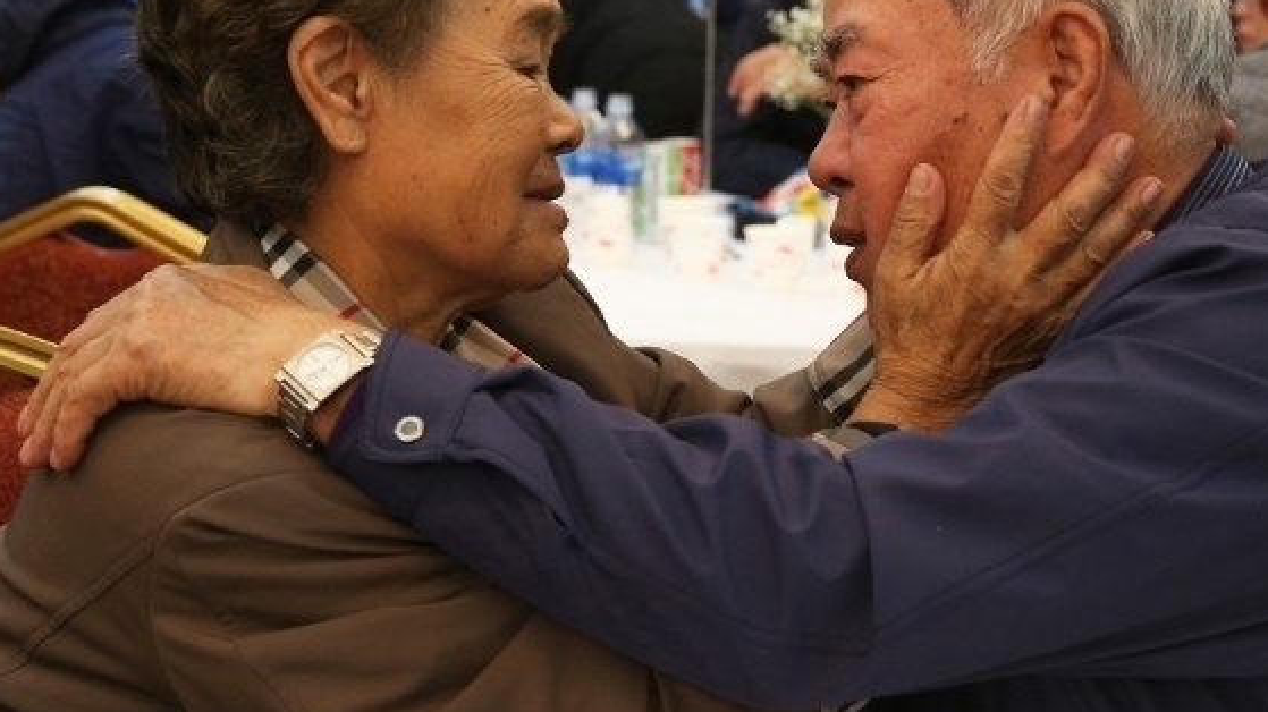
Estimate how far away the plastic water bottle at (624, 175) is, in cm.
411.7
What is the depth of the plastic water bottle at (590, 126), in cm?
425.8
